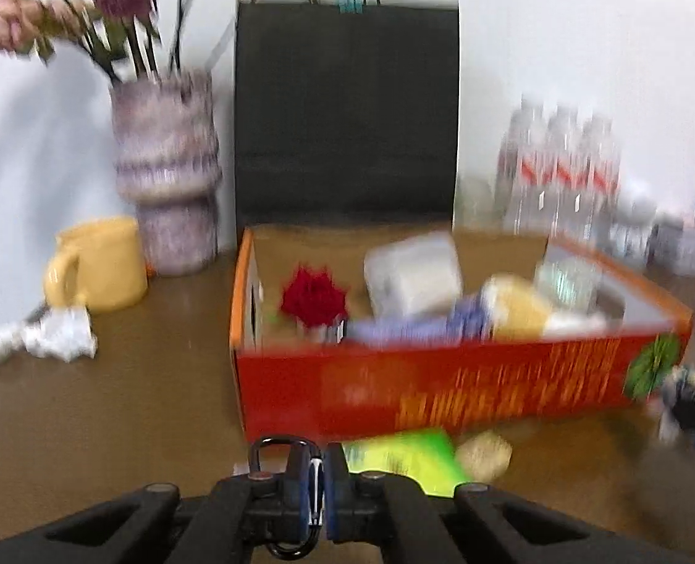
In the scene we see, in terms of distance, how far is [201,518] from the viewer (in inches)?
2.90

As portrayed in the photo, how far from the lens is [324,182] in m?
0.522

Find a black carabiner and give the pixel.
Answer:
(315, 492)

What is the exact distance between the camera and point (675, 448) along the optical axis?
0.820ft

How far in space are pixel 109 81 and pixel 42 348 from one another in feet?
1.032

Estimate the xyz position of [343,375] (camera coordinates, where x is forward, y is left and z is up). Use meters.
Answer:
(0.237, 0.002, -0.048)

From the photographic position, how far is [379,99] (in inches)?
19.48

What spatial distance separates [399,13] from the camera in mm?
462

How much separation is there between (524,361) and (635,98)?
0.639m

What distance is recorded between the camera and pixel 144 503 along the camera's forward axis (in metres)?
0.078

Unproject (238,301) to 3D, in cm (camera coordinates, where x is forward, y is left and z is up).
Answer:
(27.8, 6.7, -1.1)

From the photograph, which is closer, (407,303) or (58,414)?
(58,414)

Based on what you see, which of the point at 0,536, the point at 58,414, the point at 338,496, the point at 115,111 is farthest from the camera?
the point at 115,111

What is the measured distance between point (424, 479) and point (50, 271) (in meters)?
0.378

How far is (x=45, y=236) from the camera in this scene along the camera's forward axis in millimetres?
608

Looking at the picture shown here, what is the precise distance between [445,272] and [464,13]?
40.7cm

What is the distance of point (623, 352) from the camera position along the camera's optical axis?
0.878 feet

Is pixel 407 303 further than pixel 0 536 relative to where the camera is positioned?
Yes
